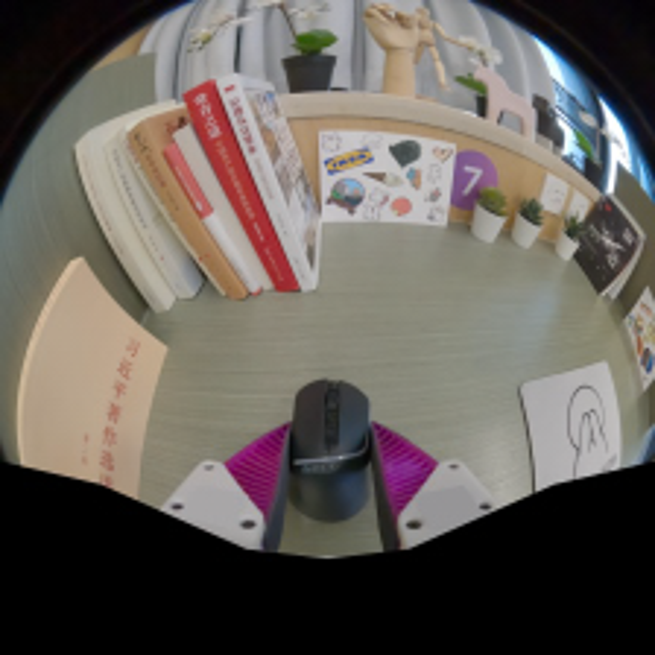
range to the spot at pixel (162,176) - 15cm.
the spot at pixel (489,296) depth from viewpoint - 28cm.
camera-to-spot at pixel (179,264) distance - 25cm.
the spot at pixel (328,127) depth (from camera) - 27cm.
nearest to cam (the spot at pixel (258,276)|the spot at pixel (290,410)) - The spot at pixel (290,410).
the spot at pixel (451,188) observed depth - 33cm.
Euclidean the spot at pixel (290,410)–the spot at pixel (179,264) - 20cm.
